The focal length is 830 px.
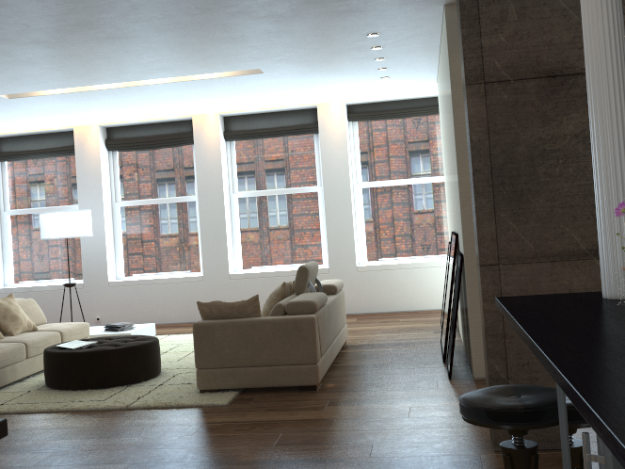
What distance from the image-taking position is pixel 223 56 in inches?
315

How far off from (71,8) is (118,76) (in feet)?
8.85

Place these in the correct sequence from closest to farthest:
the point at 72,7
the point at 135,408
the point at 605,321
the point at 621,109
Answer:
1. the point at 605,321
2. the point at 621,109
3. the point at 72,7
4. the point at 135,408

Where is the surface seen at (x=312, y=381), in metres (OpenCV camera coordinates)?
(-0.01, 1.16, 6.64)

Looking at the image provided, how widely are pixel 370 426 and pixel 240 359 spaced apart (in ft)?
5.30

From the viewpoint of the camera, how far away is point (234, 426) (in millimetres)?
5664

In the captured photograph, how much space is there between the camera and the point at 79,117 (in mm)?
11284

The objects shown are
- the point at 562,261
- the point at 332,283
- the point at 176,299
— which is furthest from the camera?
the point at 176,299

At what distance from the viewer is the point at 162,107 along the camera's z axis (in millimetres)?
10998

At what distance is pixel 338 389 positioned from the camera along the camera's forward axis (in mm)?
6667

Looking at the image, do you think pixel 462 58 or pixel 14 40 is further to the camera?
pixel 14 40

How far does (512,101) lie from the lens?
4614 millimetres

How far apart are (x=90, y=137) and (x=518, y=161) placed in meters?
8.93

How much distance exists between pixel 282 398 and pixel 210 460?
1.63 metres

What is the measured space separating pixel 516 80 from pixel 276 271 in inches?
302

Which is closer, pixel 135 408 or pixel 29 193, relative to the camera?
pixel 135 408

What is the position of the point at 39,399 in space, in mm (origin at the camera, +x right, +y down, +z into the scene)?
(-2281, 1375, 6961)

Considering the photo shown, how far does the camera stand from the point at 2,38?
663cm

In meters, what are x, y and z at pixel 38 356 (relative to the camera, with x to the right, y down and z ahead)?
(-2.72, 1.21, 8.27)

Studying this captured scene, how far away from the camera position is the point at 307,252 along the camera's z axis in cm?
1225

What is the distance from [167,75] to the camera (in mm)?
8776

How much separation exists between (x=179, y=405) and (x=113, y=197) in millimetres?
6810
